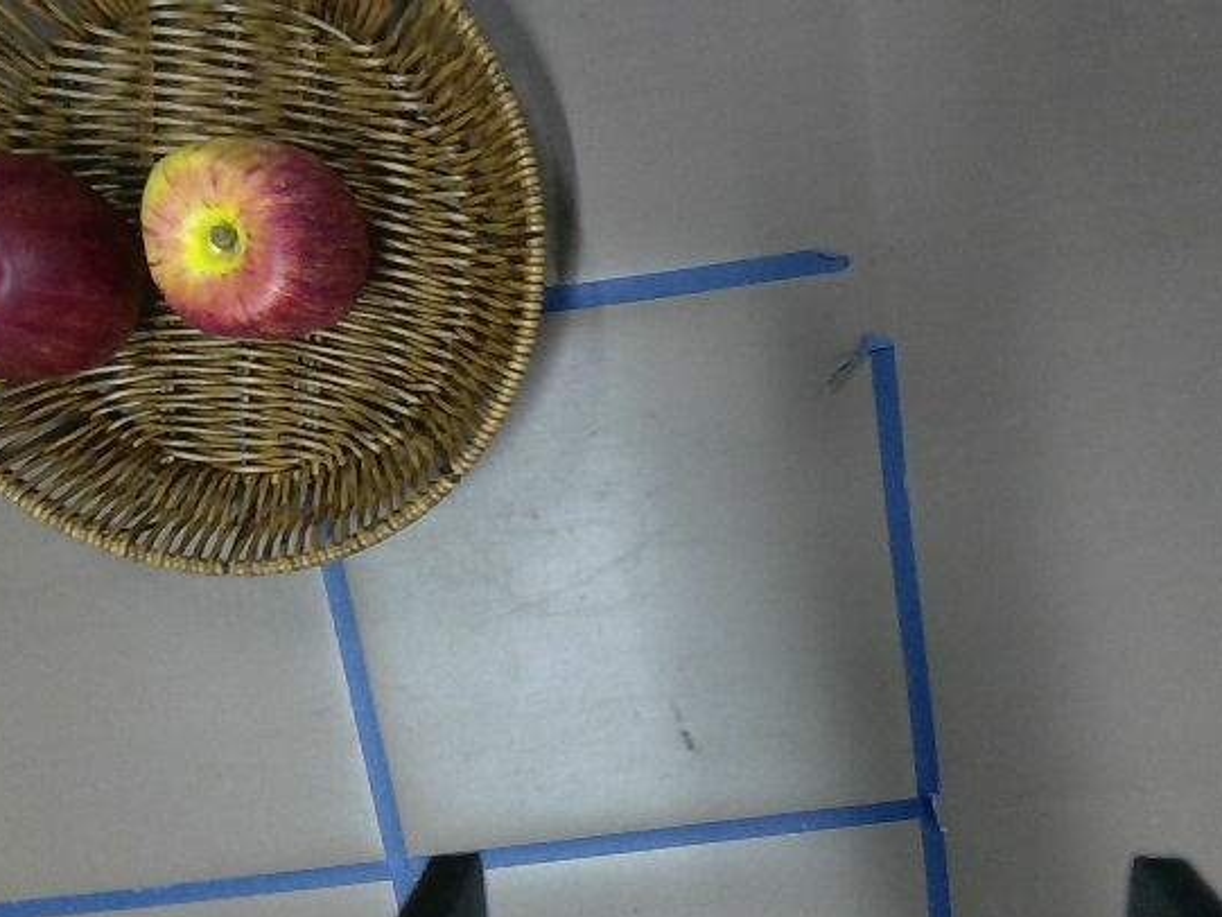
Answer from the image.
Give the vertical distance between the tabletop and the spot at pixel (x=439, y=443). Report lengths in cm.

2.4

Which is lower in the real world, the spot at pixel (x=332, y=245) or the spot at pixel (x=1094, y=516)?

spot at pixel (x=1094, y=516)

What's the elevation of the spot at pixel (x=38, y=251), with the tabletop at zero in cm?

6.8

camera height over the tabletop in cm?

42.6

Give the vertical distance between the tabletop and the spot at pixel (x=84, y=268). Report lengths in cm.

5.6

